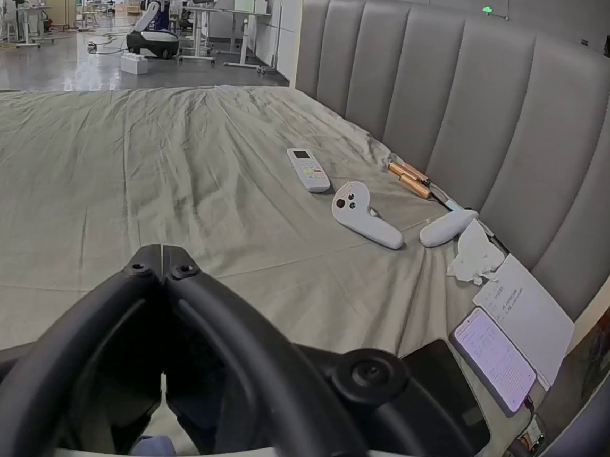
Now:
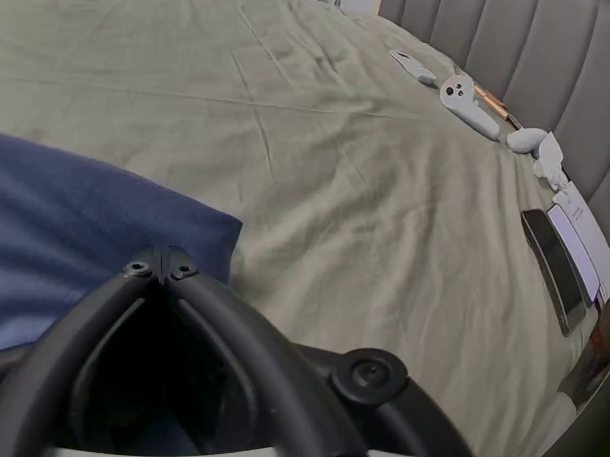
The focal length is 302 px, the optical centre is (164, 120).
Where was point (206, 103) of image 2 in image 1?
[33, 294]
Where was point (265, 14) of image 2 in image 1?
[152, 132]
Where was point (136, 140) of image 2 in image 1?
out of view
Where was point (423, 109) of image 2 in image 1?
[296, 242]
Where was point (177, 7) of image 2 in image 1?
[61, 142]
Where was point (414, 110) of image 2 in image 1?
[280, 249]
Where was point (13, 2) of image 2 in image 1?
out of view
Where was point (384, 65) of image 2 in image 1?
[268, 181]
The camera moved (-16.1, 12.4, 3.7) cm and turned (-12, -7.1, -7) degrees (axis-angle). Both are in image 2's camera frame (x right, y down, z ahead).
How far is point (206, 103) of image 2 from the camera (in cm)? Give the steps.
In image 1: (33, 294)
Lens distortion: too large to triangulate
Depth ≈ 27.8 cm
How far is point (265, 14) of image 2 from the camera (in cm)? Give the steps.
In image 1: (152, 132)
Lens distortion: too large to triangulate
Depth ≈ 61.7 cm
